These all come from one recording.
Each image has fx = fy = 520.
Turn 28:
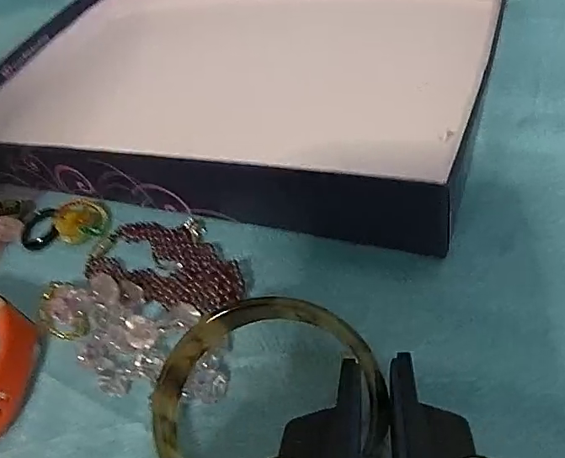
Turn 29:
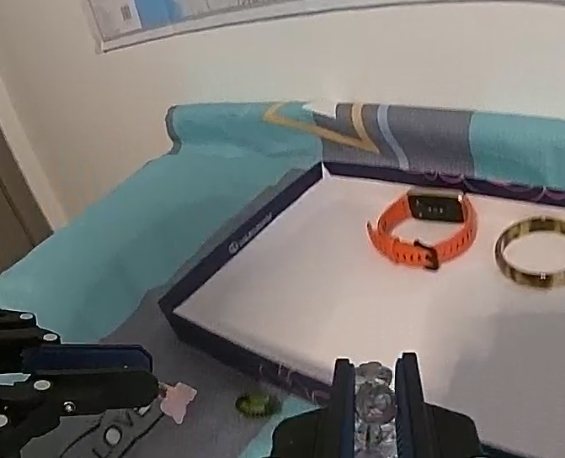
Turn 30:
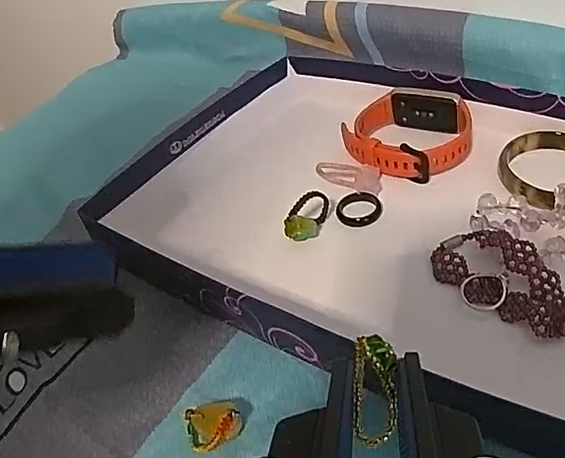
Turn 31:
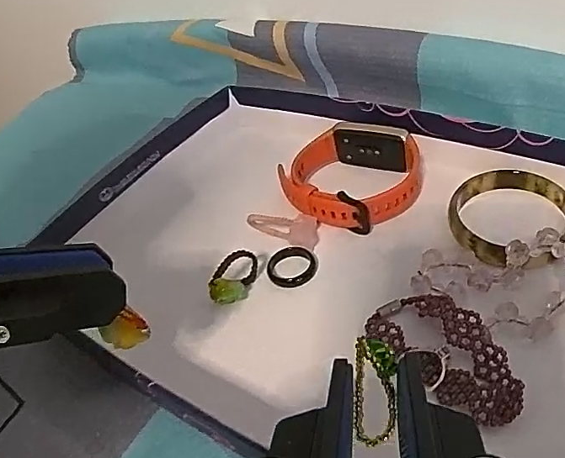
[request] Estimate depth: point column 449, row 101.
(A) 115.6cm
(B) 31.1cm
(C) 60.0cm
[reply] (B)
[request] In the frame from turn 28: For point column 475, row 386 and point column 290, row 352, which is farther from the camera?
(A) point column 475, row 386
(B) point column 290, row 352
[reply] (B)
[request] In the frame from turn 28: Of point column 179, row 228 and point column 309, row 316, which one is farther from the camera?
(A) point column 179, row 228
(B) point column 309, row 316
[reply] (A)
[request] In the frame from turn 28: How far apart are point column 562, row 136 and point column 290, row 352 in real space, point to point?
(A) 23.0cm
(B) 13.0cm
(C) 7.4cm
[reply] (B)
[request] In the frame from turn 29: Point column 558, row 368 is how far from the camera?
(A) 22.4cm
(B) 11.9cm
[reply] (A)
